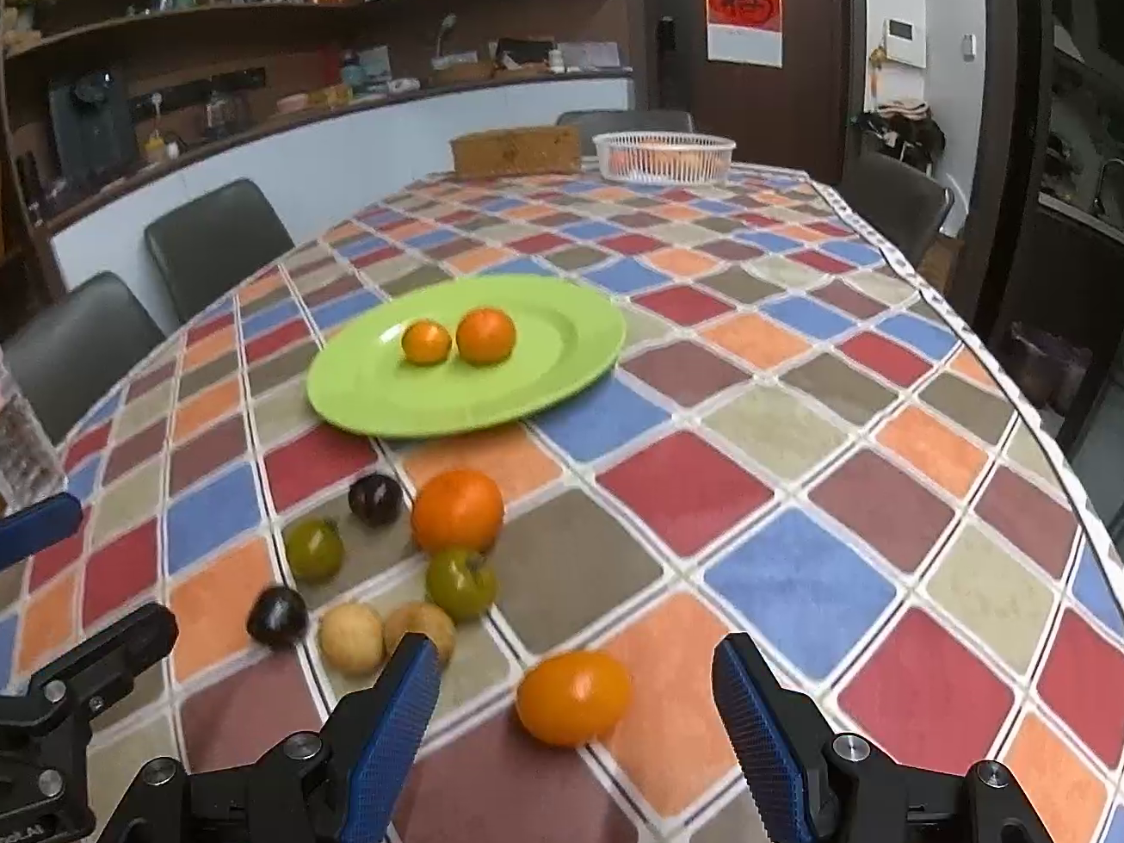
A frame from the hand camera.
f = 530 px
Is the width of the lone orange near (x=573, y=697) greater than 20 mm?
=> Yes.
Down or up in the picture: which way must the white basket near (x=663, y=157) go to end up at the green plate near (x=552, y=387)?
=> Down.
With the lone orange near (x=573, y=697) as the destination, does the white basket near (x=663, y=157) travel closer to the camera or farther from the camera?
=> Closer.
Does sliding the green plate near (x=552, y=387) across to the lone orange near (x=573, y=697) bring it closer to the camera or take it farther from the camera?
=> Closer.
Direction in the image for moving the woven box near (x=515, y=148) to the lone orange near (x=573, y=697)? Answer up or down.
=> Down.
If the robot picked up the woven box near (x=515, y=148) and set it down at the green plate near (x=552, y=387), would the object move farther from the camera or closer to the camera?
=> Closer.
